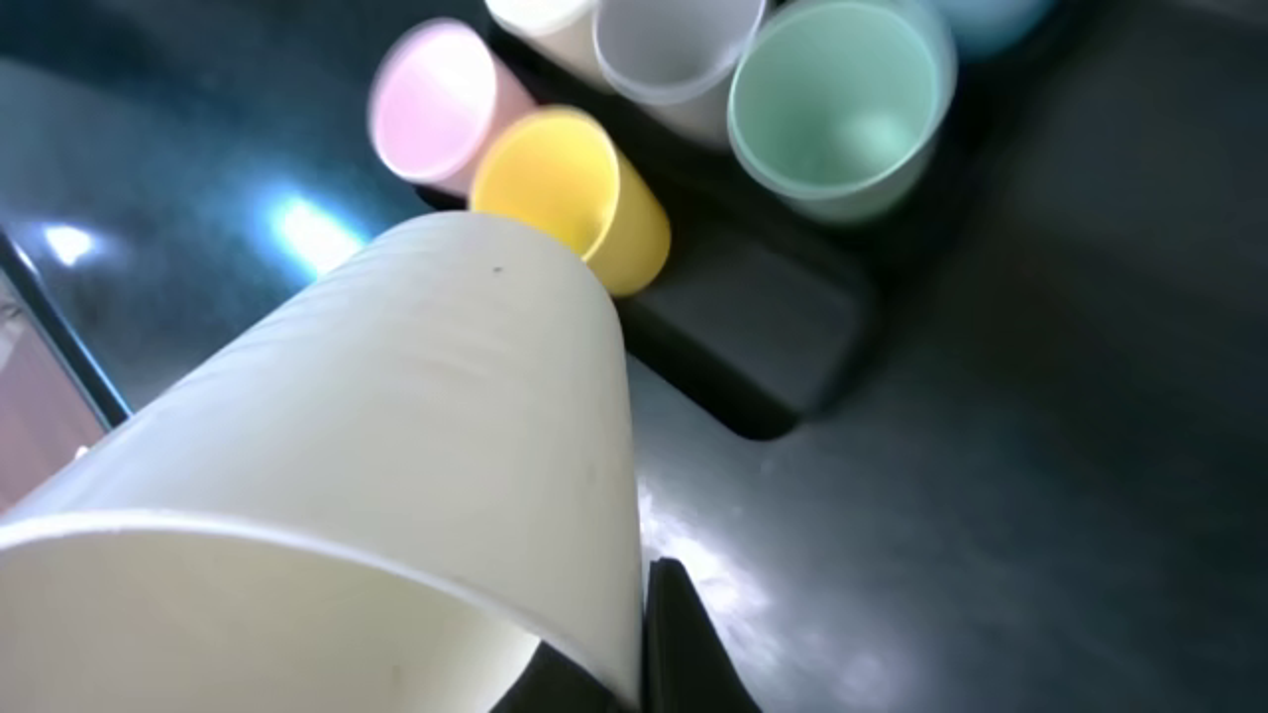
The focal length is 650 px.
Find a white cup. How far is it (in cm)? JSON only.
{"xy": [244, 511], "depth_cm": 5.7}
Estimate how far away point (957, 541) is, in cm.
27.6
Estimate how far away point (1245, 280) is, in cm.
24.4
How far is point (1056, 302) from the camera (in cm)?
26.8
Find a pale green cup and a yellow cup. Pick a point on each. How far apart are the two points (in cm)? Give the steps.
Pale green cup: at (843, 88), depth ≈ 25.7 cm
Yellow cup: at (557, 181), depth ≈ 30.6 cm
Difference across the image ≈ 12.1 cm
Depth difference = 30.6 - 25.7 = 4.9 cm
Straight-line distance = √(difference across the image² + depth difference²) = √(12.1² + 4.9²) = 13.1 cm
